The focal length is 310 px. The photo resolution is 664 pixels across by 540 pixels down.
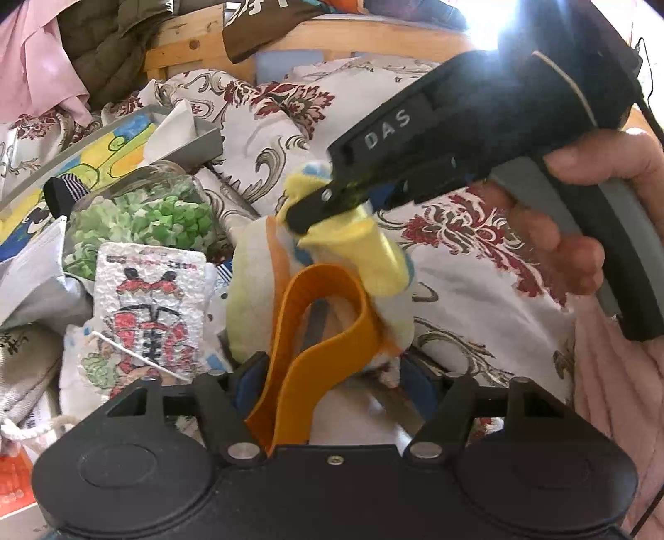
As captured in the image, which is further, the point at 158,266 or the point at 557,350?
the point at 557,350

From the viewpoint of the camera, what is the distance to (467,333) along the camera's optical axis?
181mm

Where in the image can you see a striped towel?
(356, 249)

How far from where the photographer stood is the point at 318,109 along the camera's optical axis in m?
0.316

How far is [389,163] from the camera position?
0.357 feet

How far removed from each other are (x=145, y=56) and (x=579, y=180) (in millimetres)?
827

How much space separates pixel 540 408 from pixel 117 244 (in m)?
0.171

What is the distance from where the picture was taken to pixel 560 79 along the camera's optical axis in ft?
0.229

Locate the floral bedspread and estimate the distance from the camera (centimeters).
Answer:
(477, 258), 22.6 centimeters

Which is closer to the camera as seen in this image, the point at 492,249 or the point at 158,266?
the point at 158,266

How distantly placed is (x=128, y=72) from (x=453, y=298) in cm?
80.3

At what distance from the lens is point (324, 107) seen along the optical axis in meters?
0.314

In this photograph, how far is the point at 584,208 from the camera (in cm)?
9.5

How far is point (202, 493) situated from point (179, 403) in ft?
0.142

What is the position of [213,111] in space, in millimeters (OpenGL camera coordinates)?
(-175, 249, -368)

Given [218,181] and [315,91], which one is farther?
[315,91]

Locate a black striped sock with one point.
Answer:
[62,191]

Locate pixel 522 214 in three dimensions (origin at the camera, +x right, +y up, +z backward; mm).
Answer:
(84, 32, -119)

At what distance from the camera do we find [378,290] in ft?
0.440

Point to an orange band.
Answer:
(299,366)

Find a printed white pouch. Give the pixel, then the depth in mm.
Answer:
[145,315], 115 mm

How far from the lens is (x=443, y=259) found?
0.741 feet
